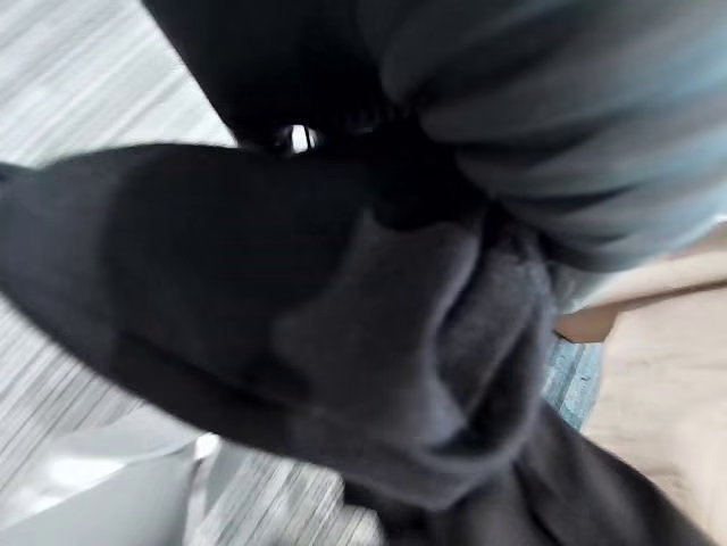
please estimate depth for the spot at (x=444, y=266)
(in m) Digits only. 0.066
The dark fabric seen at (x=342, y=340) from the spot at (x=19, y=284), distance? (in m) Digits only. 0.075
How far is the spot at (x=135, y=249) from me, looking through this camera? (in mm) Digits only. 75
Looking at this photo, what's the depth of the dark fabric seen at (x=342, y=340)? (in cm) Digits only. 6.8
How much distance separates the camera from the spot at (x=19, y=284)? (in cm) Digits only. 7.7
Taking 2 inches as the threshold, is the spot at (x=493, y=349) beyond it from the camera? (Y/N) Y
